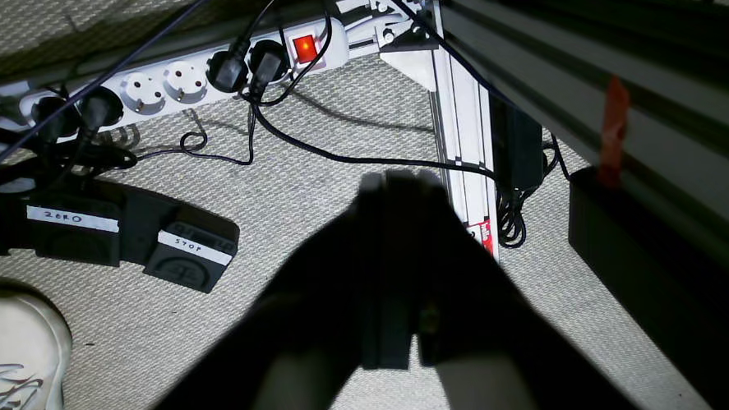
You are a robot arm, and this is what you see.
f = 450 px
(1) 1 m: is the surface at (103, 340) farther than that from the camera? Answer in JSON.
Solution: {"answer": false}
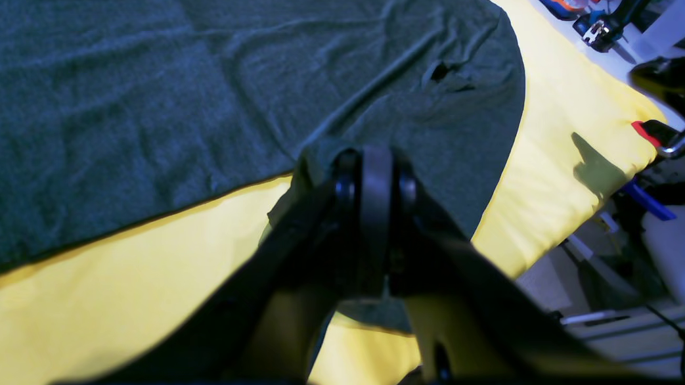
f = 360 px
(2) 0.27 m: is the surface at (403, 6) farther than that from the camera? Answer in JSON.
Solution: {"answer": true}
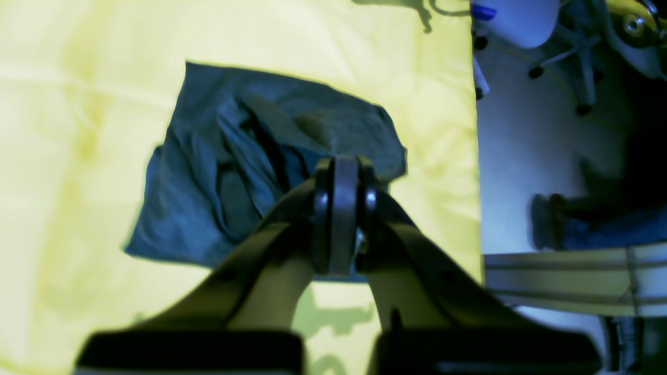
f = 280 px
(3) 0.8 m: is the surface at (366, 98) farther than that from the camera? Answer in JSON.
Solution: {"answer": false}
